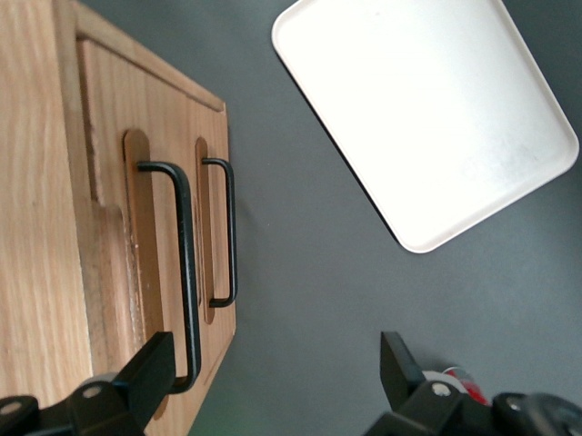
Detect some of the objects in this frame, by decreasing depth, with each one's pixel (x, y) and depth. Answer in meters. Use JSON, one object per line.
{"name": "white tray", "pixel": [441, 110], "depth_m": 0.477}
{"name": "wooden cabinet", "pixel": [90, 267], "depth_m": 0.192}

